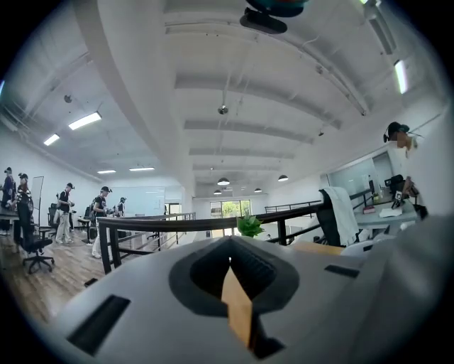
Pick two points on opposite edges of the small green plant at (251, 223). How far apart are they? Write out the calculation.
Real size ≈ 11.1 cm
Edge pixels: (239, 231), (259, 220)
Size in the image = √((259 − 239)² + (231 − 220)²) = 23 px
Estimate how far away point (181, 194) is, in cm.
501.5
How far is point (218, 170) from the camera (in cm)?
559.6
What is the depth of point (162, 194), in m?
4.841
